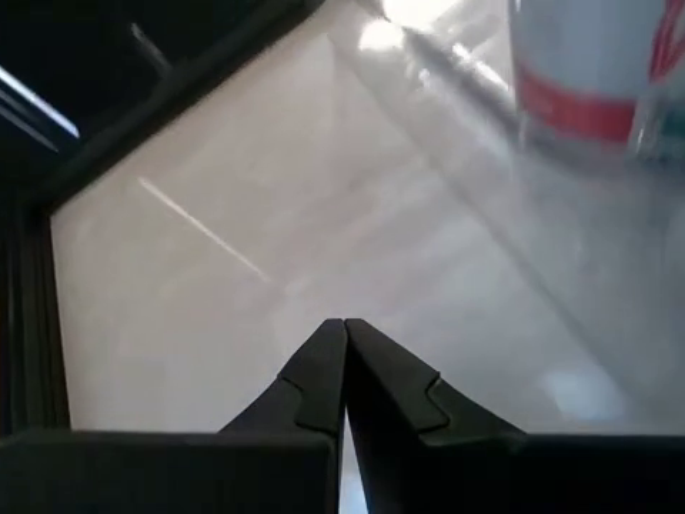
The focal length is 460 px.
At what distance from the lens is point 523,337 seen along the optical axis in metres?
0.134

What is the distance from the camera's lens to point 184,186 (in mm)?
214

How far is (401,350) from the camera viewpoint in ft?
0.286

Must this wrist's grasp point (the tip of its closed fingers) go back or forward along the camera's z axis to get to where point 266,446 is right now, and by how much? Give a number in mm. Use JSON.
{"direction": "back", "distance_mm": 76}

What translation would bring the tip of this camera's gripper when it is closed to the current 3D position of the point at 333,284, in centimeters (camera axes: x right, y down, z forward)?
(-0.5, -1.0, 5.3)

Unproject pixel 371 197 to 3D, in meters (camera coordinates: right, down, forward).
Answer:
(0.010, -0.022, 0.173)

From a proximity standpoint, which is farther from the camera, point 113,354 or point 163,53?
point 163,53

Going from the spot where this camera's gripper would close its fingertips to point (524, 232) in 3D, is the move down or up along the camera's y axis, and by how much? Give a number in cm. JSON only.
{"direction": "up", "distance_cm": 2.8}

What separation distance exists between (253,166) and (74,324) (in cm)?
10.9

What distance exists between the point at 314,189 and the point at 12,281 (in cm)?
15.8

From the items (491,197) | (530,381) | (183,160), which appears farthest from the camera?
(183,160)

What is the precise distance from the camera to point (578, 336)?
0.129 metres

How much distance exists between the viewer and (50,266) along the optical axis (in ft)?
0.746

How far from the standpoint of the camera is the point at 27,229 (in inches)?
9.36

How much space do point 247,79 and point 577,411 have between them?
20.2 centimetres

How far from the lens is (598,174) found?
0.146 m

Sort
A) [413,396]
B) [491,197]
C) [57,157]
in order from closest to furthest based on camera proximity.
[413,396], [491,197], [57,157]

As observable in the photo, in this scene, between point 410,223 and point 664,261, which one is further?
point 410,223

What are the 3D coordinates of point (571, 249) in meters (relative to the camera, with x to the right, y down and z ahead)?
(0.066, -0.002, 0.140)

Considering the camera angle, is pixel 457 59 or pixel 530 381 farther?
pixel 457 59

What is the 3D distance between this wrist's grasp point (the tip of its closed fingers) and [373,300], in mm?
46

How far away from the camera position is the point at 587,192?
0.146 metres

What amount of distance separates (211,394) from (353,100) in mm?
132

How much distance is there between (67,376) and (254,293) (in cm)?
9.5

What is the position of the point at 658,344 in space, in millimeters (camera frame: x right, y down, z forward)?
(79, 22, 122)

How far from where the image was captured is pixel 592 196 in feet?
0.473

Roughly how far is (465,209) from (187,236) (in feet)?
0.384
